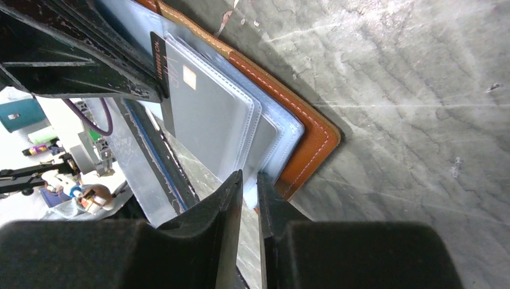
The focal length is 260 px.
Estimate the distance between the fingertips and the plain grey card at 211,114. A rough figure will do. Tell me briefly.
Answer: approx 4 centimetres
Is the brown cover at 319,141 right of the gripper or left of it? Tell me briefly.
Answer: Right!
